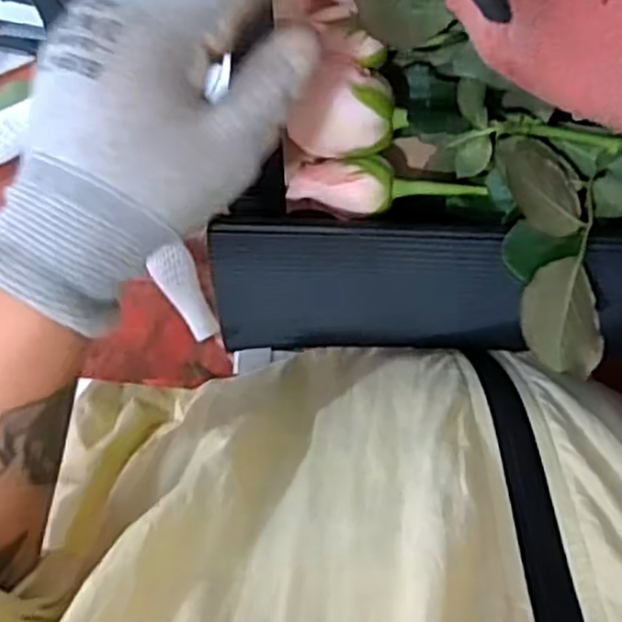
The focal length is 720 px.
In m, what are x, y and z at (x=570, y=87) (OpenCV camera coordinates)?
(0.081, -0.070, 0.209)

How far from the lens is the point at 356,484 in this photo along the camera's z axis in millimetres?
263

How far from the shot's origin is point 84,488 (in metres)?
0.454

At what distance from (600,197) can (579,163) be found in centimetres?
1.7

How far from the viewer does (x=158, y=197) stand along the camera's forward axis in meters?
0.234

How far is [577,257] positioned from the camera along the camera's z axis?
0.938 ft

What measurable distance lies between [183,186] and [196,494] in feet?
0.335

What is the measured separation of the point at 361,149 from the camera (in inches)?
11.89

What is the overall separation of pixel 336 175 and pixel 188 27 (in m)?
0.107

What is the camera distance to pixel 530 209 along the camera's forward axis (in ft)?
0.916

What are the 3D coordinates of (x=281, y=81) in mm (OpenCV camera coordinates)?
(-10, -81, 242)

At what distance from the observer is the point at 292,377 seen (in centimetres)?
36.0

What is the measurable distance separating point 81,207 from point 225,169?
0.046 metres

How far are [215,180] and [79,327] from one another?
6.3 cm

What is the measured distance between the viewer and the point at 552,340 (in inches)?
10.59

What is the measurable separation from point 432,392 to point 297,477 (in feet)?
0.206

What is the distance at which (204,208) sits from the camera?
0.242 meters

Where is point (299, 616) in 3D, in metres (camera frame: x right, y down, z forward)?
(-0.002, 0.081, 0.218)
